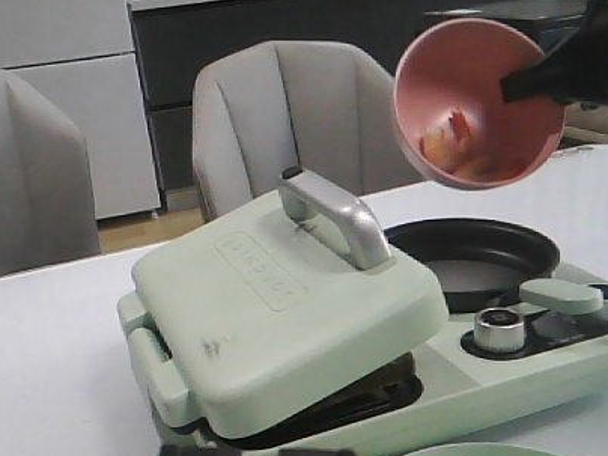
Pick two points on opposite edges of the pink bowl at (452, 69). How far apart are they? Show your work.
Real span ≈ 12.1 cm
Edges: (393, 103), (560, 103)
Span in the image = 560 − 393 = 167 px
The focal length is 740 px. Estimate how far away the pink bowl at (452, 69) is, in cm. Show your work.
Distance from the camera = focal length × real span ÷ span in the image = 740 × 12.1 ÷ 167 = 53.6 cm
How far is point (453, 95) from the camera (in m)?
0.595
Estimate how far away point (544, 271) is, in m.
0.587
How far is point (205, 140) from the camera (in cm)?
134.3
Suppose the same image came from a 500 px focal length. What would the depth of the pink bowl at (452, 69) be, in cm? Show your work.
Distance from the camera = focal length × real span ÷ span in the image = 500 × 12.1 ÷ 167 = 36.2 cm
